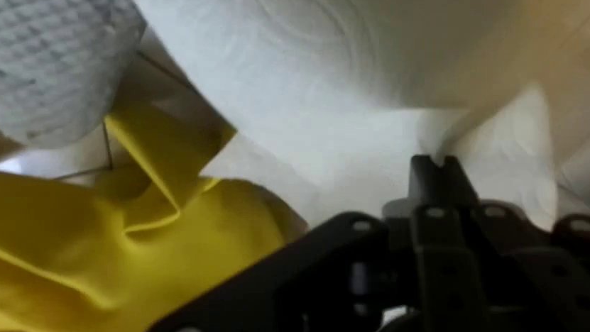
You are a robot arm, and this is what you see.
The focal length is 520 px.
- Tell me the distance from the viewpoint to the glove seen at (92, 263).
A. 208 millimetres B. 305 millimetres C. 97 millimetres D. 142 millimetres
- A. 208 millimetres
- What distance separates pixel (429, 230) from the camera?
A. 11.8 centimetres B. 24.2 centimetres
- A. 11.8 centimetres
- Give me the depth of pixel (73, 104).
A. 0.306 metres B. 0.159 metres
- B. 0.159 metres
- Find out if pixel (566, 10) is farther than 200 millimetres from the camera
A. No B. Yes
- B. Yes
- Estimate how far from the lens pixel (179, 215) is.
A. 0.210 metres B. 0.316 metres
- A. 0.210 metres
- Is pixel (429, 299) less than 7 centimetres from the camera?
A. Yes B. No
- B. No
